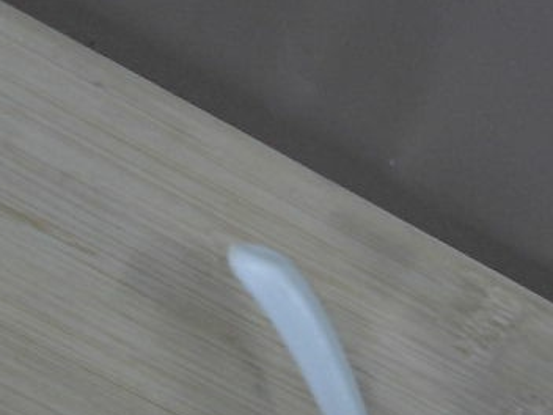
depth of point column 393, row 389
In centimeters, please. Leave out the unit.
17.6
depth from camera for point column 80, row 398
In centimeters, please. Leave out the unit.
17.9
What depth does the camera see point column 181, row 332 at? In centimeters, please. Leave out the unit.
17.5
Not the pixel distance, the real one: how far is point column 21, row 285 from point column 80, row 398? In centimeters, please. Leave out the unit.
3.0
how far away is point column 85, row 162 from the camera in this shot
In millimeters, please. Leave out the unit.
168
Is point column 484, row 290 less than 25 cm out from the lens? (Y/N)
Y
